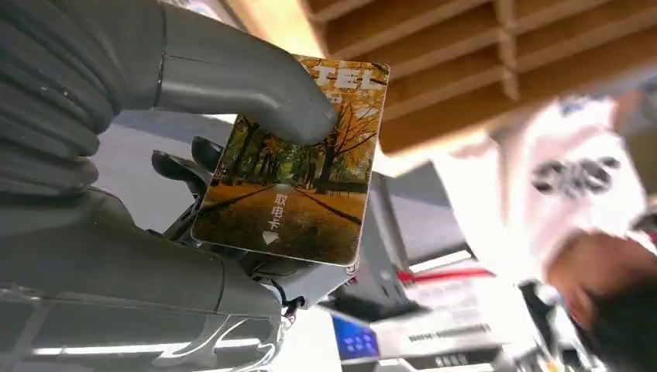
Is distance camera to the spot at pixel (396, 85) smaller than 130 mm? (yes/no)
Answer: No
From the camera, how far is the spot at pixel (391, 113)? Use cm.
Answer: 24.2
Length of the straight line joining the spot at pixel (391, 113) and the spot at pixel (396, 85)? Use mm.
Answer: 20
